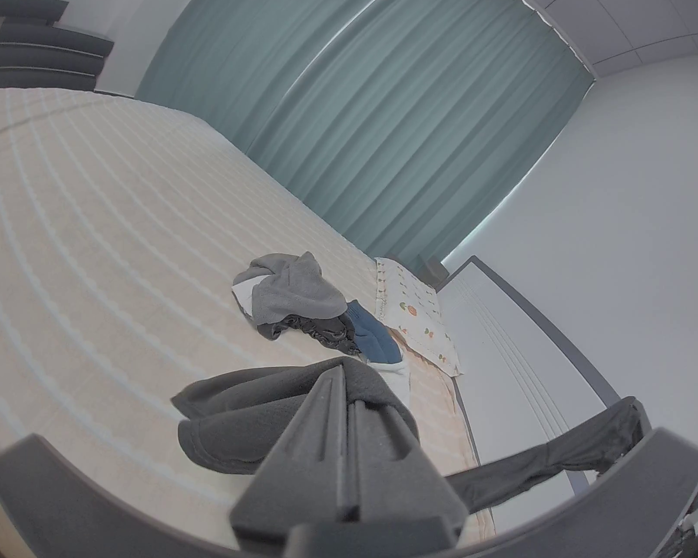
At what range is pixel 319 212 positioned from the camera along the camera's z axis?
1608mm

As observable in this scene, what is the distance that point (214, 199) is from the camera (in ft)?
2.102

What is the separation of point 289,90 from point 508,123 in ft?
5.261

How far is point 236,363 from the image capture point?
35.6 cm

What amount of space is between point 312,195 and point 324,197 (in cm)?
9.2

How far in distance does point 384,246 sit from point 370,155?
674mm

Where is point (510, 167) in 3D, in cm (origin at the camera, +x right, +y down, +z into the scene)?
(119.5, -78.9, 131.3)

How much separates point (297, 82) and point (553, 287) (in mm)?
1908

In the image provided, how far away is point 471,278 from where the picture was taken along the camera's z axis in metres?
1.186

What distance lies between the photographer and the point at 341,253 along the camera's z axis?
1.085 meters

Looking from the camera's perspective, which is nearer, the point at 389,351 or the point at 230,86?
the point at 389,351

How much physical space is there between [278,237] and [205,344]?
50.9cm

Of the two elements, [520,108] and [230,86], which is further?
[230,86]

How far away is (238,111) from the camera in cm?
132.5

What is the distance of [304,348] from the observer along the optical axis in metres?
0.497

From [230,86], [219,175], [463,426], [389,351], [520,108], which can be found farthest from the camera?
[230,86]

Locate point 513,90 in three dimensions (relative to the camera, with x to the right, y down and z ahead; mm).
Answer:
(1201, -1316, 1056)

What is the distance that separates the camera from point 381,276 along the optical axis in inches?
45.18

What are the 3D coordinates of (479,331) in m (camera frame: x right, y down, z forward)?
(0.568, 0.236, 0.902)

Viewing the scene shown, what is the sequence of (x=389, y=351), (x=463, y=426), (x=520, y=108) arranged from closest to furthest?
(x=389, y=351) → (x=463, y=426) → (x=520, y=108)

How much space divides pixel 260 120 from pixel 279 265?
147.1 cm

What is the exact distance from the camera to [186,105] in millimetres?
1307

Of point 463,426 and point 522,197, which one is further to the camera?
point 522,197
